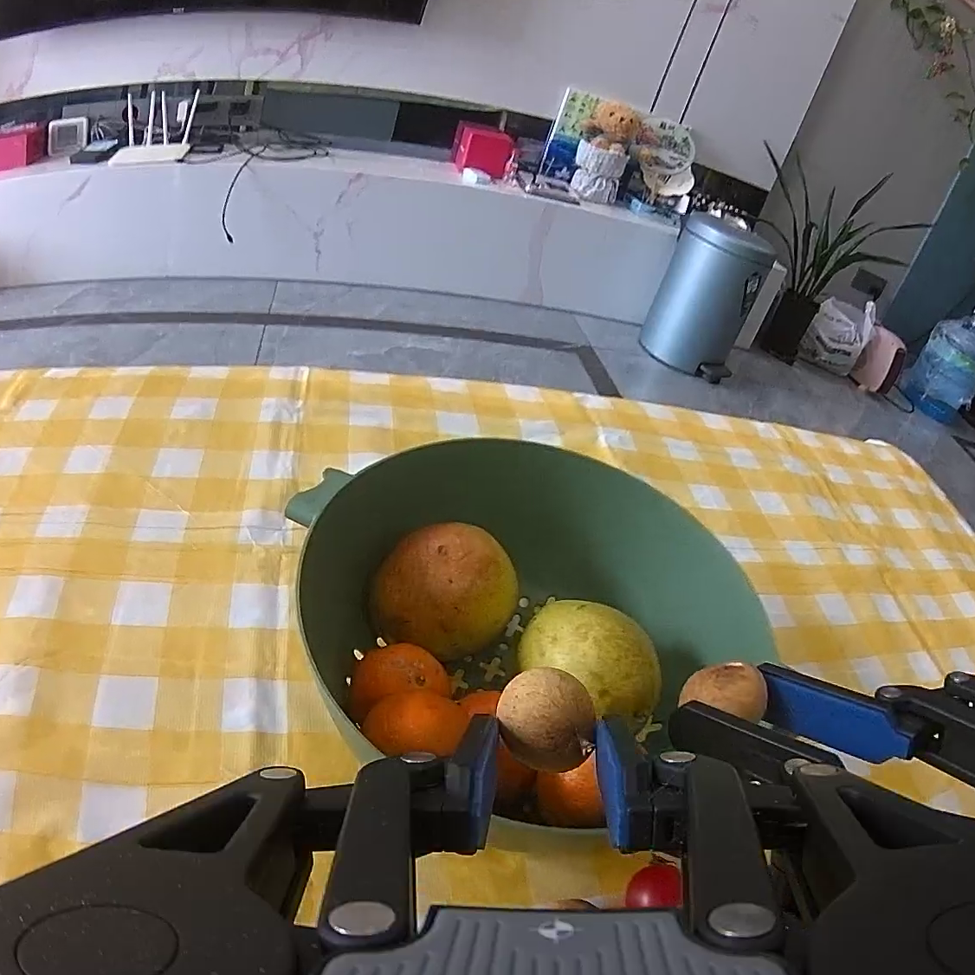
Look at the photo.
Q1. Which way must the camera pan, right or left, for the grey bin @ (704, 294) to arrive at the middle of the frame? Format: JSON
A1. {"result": "right"}

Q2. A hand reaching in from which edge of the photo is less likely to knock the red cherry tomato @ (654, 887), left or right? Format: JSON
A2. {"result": "left"}

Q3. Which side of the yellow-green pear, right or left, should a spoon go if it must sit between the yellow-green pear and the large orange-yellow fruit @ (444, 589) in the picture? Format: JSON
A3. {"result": "left"}

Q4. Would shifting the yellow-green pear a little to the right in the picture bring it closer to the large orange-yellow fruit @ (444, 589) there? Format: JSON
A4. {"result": "no"}

